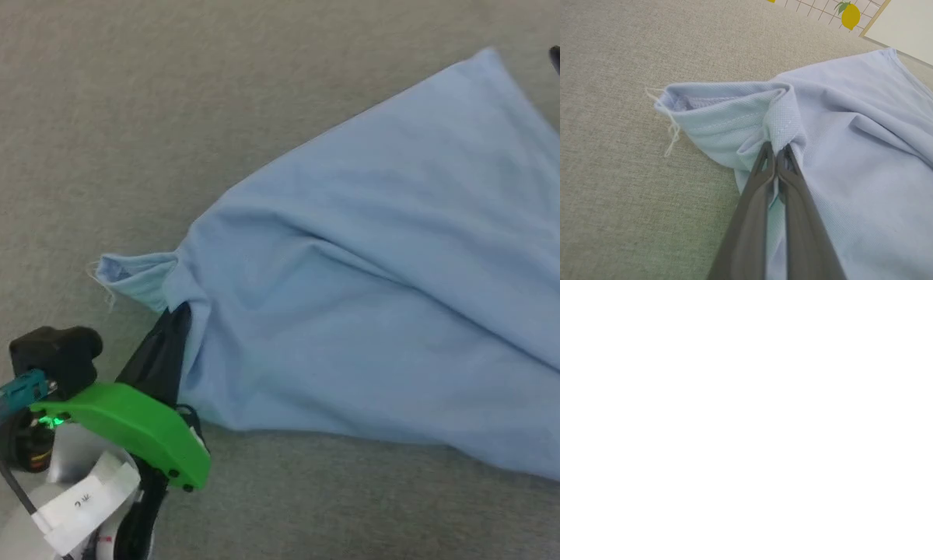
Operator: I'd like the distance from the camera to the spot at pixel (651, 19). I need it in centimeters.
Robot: 19.9
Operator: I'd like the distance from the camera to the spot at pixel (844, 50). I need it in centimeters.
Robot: 26.1
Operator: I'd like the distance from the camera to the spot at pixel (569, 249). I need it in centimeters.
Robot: 11.2
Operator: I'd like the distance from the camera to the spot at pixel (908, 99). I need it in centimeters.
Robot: 23.0
